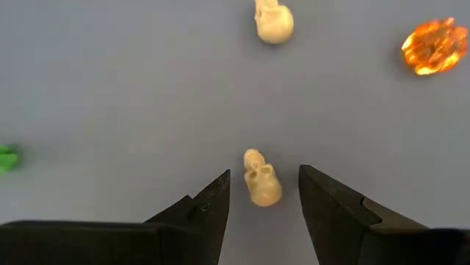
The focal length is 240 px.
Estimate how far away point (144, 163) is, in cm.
11.0
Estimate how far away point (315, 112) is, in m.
0.11
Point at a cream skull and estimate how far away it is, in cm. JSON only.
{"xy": [260, 180], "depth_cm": 9.8}
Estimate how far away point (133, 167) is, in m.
0.11
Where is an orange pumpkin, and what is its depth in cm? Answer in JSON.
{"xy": [433, 46], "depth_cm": 9.9}
